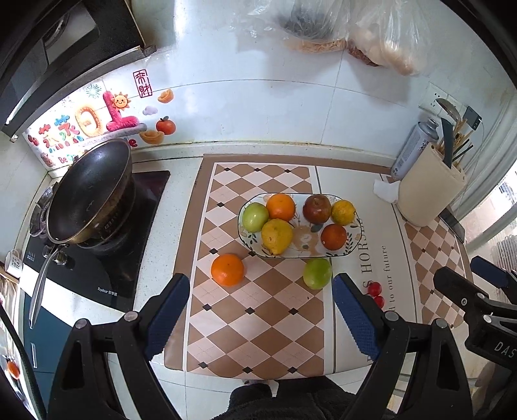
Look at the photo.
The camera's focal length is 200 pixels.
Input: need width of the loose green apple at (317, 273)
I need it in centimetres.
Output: around 5.5 cm
